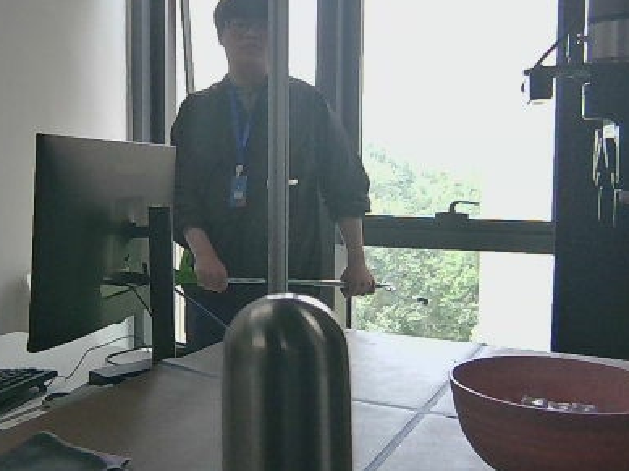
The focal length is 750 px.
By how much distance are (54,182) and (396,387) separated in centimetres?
56.4

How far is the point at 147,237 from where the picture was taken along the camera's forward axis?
1.287 m

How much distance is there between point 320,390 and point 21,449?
69.4 centimetres

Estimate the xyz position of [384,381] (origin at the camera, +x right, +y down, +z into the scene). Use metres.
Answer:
(0.096, 0.204, 1.074)

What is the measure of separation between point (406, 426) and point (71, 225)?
57.3 cm

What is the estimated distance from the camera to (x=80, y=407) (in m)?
0.927

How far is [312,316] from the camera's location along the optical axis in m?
0.137

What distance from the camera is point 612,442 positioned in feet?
2.157

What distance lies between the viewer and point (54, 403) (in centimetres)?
103.5

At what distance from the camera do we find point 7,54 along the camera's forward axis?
2.374m

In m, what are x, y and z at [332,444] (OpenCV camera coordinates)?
(0.003, 0.036, 0.131)

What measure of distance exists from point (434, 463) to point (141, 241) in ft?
2.476

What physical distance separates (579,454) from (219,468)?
0.331 m

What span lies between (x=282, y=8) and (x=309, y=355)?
134.8 centimetres

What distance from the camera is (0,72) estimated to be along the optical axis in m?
2.346

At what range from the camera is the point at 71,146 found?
110.4cm

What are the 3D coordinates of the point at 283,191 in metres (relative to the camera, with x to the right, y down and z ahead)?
(-0.058, -0.082, 1.419)

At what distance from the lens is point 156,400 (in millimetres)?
960
